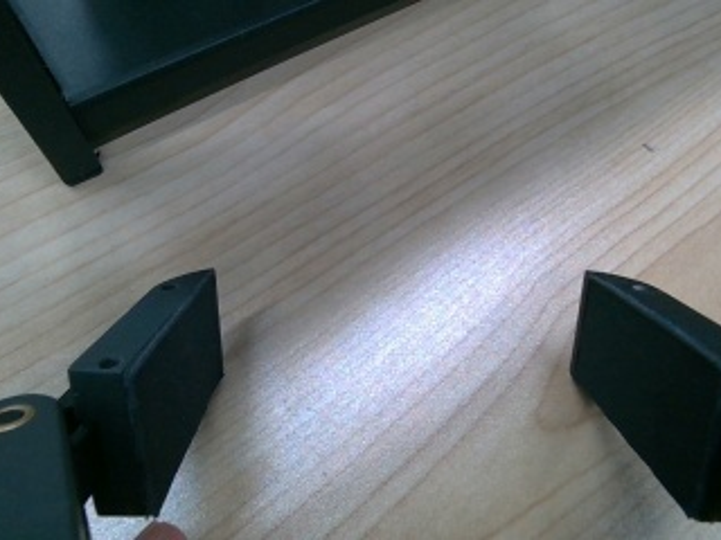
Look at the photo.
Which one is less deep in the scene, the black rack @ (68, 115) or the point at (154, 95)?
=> The black rack @ (68, 115)
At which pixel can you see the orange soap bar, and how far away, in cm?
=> Not found
